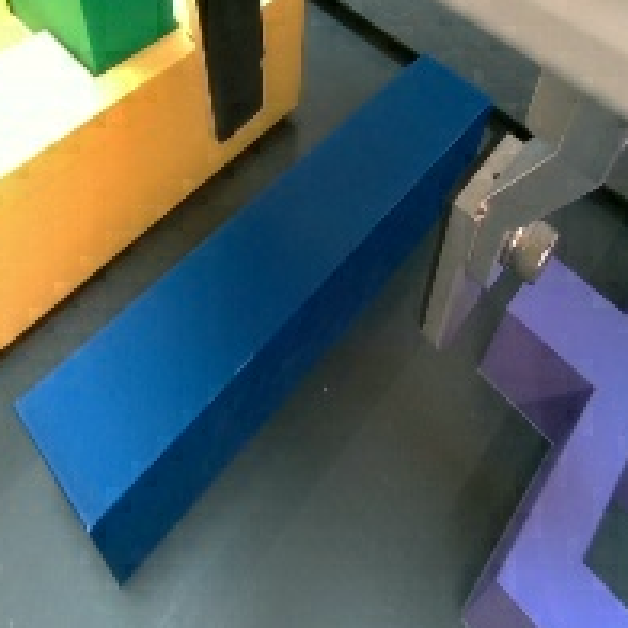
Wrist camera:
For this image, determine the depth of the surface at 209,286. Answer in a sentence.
From the viewpoint of this photo, the surface at 209,286 is 6.2 in away.
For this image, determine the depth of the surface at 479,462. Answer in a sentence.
From the viewpoint of this photo, the surface at 479,462 is 7.0 in away.
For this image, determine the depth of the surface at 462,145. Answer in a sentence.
From the viewpoint of this photo, the surface at 462,145 is 8.4 in away.
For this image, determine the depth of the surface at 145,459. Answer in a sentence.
From the viewpoint of this photo, the surface at 145,459 is 5.1 in away.
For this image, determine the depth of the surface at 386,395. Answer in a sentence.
From the viewpoint of this photo, the surface at 386,395 is 7.4 in away.
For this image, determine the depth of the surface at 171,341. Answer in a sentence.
From the viewpoint of this photo, the surface at 171,341 is 5.8 in away.
